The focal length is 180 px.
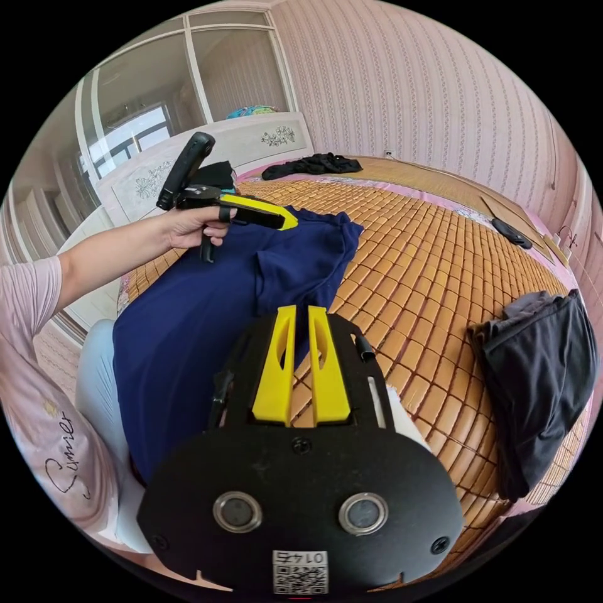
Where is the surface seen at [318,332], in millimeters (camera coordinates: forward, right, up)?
(99, 10, -15)

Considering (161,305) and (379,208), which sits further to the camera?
(379,208)

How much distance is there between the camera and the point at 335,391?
0.065 metres

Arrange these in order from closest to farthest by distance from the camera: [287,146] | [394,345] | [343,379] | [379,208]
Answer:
1. [343,379]
2. [394,345]
3. [379,208]
4. [287,146]

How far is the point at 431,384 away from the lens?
0.151m

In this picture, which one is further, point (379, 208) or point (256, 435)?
point (379, 208)

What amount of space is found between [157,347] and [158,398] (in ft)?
0.288

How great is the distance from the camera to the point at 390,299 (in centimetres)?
23.3

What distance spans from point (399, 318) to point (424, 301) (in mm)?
55

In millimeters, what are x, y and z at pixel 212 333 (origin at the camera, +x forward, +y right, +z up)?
(232, -127, -41)

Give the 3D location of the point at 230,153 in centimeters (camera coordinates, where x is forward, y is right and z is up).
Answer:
(100.6, -55.9, 118.1)

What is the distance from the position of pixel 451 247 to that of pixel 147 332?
0.630 meters

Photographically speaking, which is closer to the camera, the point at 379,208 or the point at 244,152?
the point at 379,208

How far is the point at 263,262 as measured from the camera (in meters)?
0.292

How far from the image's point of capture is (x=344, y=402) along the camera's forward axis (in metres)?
0.061

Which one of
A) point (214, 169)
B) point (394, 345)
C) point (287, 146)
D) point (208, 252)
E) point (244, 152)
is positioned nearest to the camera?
point (394, 345)

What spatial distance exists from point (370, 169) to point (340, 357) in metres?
1.155

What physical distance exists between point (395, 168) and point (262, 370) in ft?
4.332

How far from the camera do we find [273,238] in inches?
14.53

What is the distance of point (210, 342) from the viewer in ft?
0.732

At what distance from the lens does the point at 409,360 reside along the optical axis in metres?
0.175

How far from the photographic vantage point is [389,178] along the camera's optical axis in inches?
25.47

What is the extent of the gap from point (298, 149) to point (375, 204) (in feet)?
5.160
